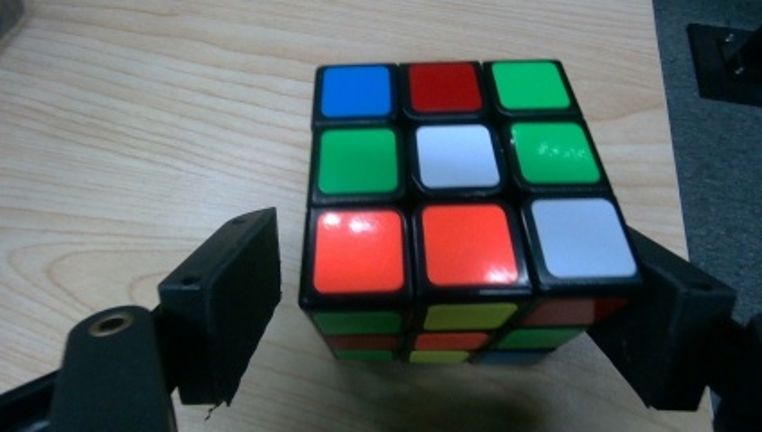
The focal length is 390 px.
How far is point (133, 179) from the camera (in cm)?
14.3
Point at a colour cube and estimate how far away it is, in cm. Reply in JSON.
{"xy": [469, 261], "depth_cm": 5.8}
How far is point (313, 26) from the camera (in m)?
0.186
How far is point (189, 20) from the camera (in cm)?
19.0
